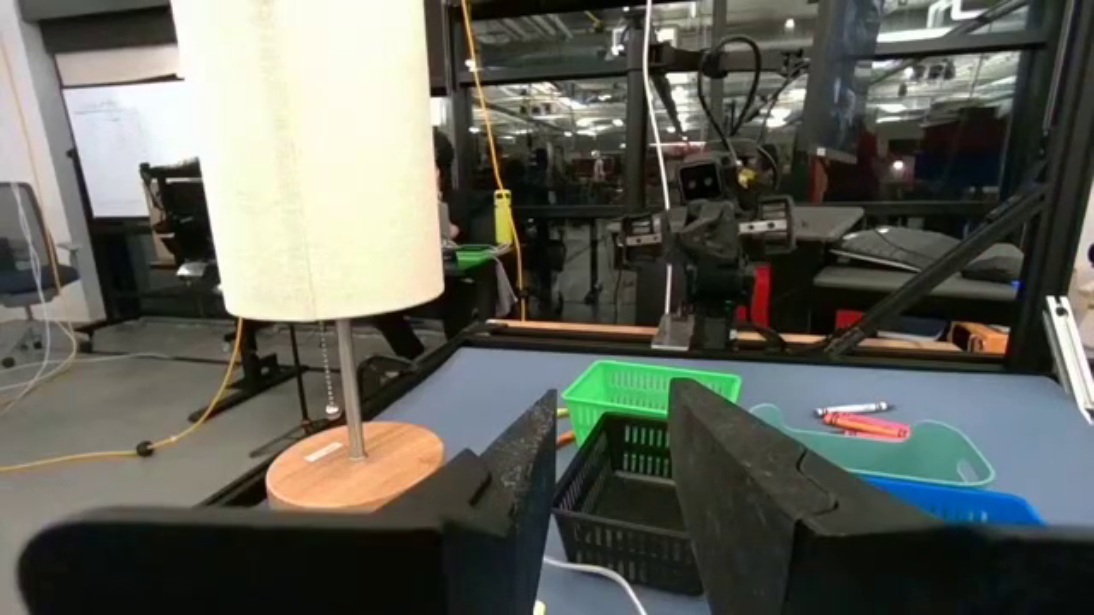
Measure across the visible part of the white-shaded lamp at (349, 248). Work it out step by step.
Actual span ≈ 14.3 cm
Opposite edges: (218, 258), (438, 242)
Span in pixels = √((438 − 218)² + (258 − 242)²) = 221 px
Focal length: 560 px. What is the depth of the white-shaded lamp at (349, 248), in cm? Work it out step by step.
Distance = focal length × actual span ÷ span in pixels = 560 × 14.3 ÷ 221 = 36.2 cm
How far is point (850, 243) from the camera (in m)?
1.11
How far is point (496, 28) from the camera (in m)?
3.55
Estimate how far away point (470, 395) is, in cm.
66.1
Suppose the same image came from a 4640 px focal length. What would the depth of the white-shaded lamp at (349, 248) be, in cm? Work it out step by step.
Distance = focal length × actual span ÷ span in pixels = 4640 × 14.3 ÷ 221 = 300.2 cm
